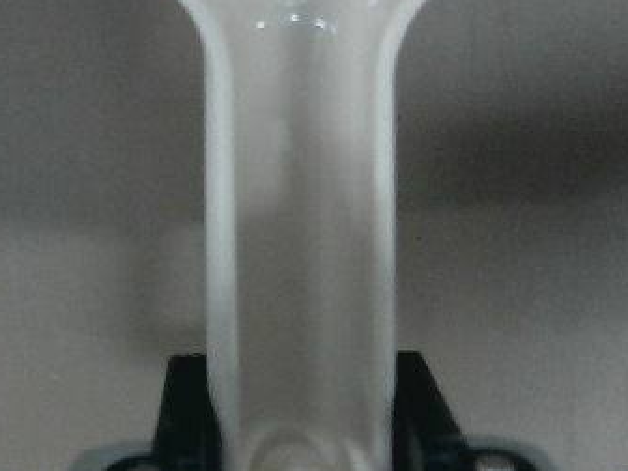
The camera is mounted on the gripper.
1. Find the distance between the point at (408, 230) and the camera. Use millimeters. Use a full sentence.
The camera is separated from the point at (408, 230) by 232 mm.
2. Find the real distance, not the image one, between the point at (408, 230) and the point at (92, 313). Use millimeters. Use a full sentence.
The segment joining the point at (408, 230) and the point at (92, 313) has a length of 87 mm.
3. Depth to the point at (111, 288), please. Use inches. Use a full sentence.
The point at (111, 288) sits 9.0 in from the camera.
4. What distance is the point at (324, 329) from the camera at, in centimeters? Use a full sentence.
The range from the camera to the point at (324, 329) is 15.2 cm.
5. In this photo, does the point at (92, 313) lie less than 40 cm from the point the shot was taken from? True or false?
true
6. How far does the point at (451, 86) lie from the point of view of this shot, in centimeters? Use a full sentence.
The estimated depth of the point at (451, 86) from the camera is 22.6 cm.
